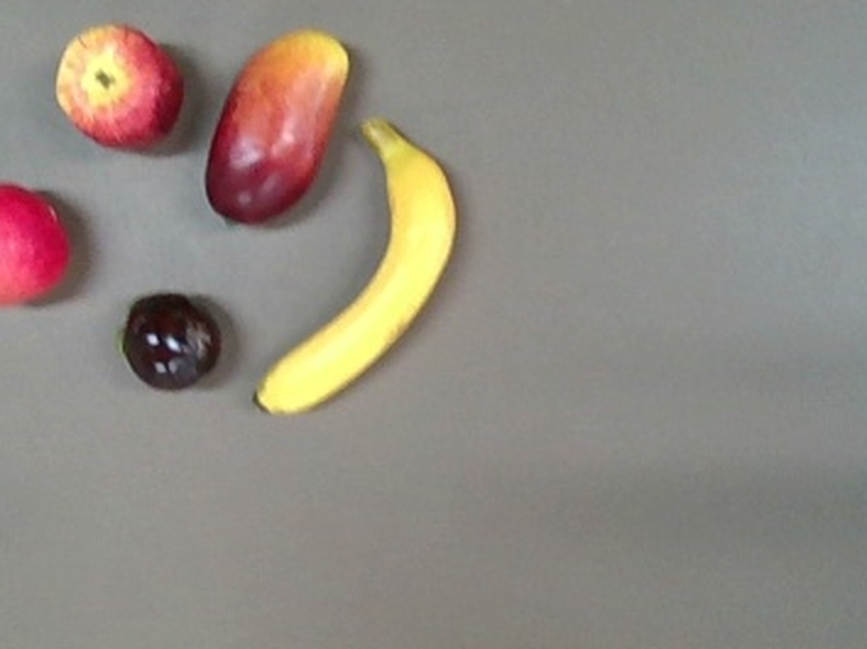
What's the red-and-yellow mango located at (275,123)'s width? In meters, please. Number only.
0.063
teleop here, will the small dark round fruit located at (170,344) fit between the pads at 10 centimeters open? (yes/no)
yes
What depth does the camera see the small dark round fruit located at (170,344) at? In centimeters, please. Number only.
56.8
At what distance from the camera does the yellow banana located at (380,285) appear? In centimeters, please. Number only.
56.6
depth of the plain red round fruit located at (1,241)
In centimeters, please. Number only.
55.9
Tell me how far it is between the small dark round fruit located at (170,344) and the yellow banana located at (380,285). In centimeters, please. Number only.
13.0
